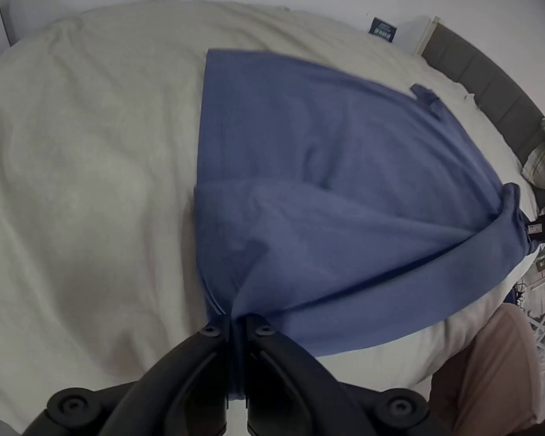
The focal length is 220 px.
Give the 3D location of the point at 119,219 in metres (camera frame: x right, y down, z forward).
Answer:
(-0.099, 0.001, 0.123)

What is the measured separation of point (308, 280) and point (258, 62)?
11.87 inches

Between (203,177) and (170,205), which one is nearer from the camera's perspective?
(170,205)

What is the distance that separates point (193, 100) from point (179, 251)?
0.508ft

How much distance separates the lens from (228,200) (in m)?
0.161

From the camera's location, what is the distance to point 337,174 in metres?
0.208

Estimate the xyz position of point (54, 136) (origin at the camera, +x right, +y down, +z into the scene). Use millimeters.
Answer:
(-203, -80, 132)

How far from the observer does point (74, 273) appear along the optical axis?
98 mm

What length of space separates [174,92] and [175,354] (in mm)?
232

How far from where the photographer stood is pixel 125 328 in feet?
0.322

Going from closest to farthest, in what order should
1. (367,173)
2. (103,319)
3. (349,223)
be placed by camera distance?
(103,319)
(349,223)
(367,173)

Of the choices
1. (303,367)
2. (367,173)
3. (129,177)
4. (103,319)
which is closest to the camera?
(303,367)

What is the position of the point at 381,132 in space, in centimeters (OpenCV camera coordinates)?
(14.6, -10.9, 26.1)

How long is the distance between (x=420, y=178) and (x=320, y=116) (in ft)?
0.480

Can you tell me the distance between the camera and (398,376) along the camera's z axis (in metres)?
0.142

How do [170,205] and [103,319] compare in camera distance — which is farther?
[170,205]

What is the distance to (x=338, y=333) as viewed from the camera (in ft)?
0.471

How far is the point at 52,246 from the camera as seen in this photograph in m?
0.098

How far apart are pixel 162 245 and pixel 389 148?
0.271 m

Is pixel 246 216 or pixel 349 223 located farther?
pixel 349 223

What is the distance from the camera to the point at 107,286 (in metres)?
0.104

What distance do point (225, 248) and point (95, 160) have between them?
128 millimetres

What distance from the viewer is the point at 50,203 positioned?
0.357ft
